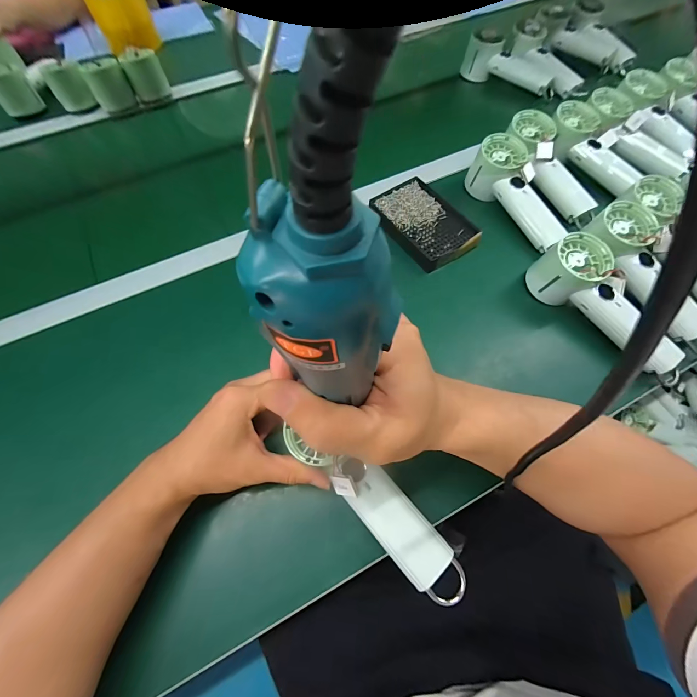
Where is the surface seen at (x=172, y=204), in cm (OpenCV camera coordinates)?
(-33.0, -27.1, 58.0)

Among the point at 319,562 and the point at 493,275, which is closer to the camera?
the point at 319,562

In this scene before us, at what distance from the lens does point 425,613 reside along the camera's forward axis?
14.03 inches

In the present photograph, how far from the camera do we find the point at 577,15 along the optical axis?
2.084ft

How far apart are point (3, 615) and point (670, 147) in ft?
3.01

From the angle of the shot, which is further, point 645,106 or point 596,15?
point 596,15

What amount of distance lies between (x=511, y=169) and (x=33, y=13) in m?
1.11

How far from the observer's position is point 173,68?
0.60 metres

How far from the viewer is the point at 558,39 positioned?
0.64m

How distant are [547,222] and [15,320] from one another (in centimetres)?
74.7

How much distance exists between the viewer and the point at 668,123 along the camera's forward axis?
0.48 meters

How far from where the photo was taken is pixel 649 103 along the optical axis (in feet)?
1.60

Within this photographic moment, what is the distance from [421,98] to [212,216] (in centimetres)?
54.2

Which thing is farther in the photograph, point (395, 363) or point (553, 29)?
point (553, 29)

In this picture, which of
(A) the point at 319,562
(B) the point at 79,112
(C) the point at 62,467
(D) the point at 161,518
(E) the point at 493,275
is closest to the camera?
(D) the point at 161,518

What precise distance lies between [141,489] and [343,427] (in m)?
0.20

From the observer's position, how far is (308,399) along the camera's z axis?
0.13 m

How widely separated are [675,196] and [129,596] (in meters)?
0.71

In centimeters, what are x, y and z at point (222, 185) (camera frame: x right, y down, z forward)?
(-24.0, -31.2, 59.1)

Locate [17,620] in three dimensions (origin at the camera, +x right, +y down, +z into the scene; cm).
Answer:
(-21.8, 18.0, 20.4)

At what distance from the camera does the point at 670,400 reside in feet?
2.26

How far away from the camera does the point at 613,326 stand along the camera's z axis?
347 mm

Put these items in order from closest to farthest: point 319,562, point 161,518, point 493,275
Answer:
point 161,518 < point 319,562 < point 493,275
